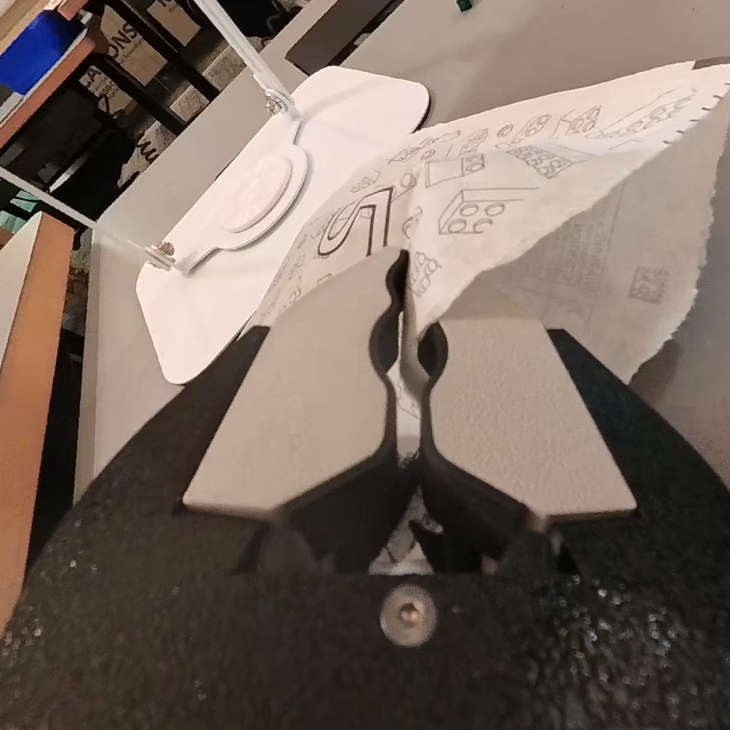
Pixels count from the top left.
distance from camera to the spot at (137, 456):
0.076 m
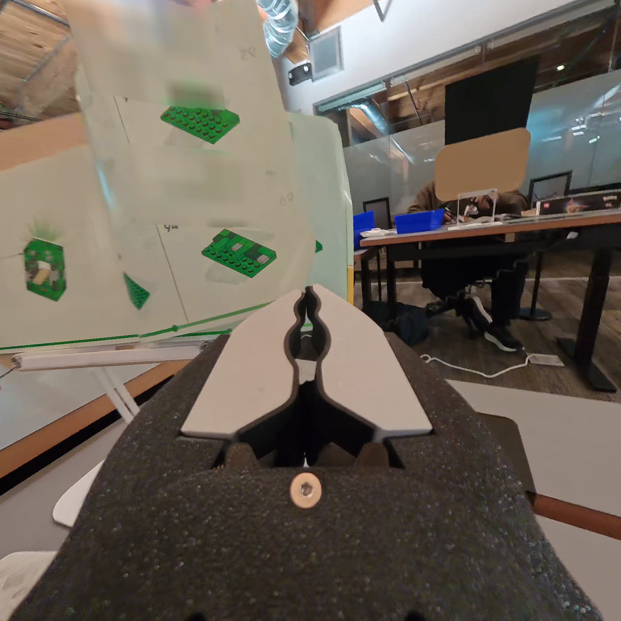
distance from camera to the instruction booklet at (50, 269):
0.241 m
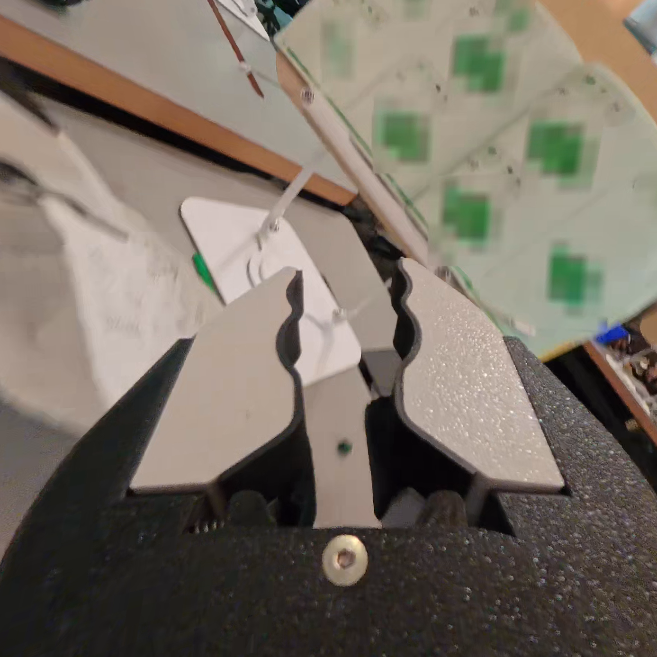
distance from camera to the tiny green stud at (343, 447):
0.361 m
